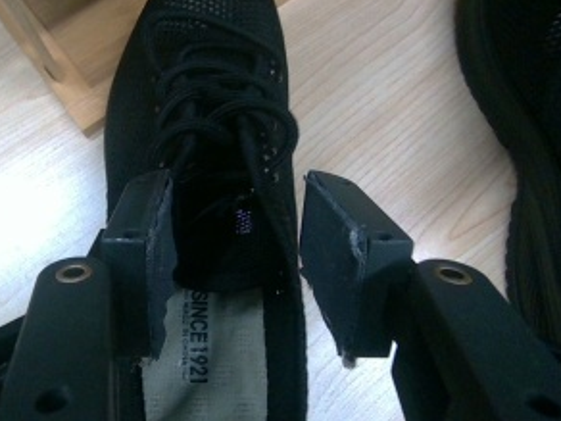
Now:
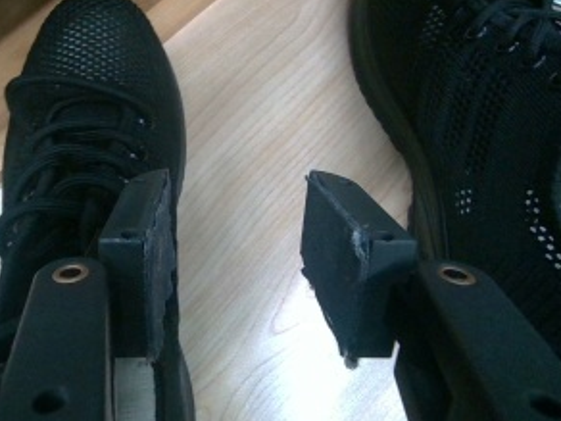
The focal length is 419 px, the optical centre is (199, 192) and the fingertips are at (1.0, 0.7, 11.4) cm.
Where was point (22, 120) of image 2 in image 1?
[153, 57]
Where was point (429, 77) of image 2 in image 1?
out of view
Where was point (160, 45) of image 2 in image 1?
[275, 7]
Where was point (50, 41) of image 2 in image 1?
out of view
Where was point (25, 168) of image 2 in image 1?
[166, 101]
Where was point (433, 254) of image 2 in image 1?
[547, 248]
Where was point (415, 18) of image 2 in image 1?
[548, 3]
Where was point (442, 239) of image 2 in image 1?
out of view
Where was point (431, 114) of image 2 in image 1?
out of view
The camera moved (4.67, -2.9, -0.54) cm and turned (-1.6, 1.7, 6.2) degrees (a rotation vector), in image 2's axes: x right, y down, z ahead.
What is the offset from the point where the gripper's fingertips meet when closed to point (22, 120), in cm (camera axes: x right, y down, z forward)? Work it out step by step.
Match in image 1: (153, 57)
Lens distortion: small
Without the rotation = (153, 57) rotated by (1.6, -1.7, -6.2) degrees = (125, 50)
Disparity in x = 125 - 22 = 103 px
Pixels from centre = 125 - 199 = -74 px
Depth = (focal length · move right - pixels from centre · move ahead) / disparity = (419 · 4.67 - (-74) · (-0.54)) / 103 = (1956.73 - 39.96) / 103 = 1916.77 / 103 = 18.6 cm
Right of the camera = (x - centre x) · depth / focal length = (22 - 199) · 18.6 / 419 = -7.9 cm
Down from the camera = (y - centre y) · depth / focal length = (120 - 192) · 18.6 / 419 = -3.2 cm
Offset = (right, down, depth) - fingertips = (-7.9, -3.2, 18.6) - (1.0, 0.7, 11.4) = (-8.9, -3.9, 7.2) cm
Would the fingertips close on that exact spot? no
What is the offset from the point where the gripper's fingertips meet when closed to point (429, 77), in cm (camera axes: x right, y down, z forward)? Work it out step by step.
Match in image 1: out of view, so can't triangulate
Estimated depth ≈ 21.0 cm
Right of the camera = (x - centre x) · depth / focal length = (429 - 199) · 21.0 / 419 = 11.5 cm
Down from the camera = (y - centre y) · depth / focal length = (77 - 192) · 21.0 / 419 = -5.8 cm
Offset = (right, down, depth) - fingertips = (11.5, -5.8, 21.0) - (1.0, 0.7, 11.4) = (10.5, -6.5, 9.6) cm
Would the fingertips close on that exact spot? no
